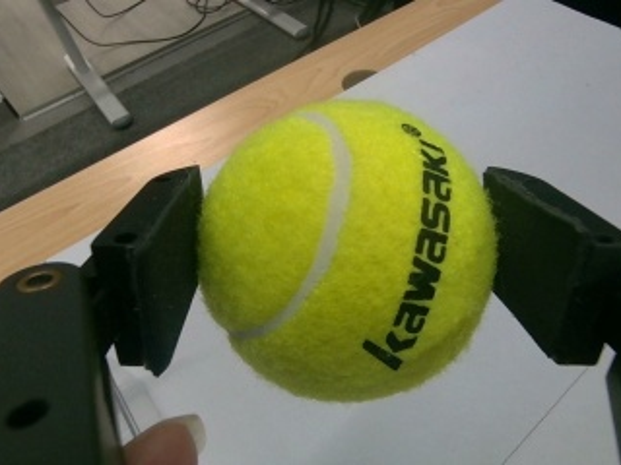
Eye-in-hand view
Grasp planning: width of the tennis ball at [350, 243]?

Best guess: 6.7 cm.

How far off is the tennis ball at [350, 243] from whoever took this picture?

Looks like 8.1 cm.

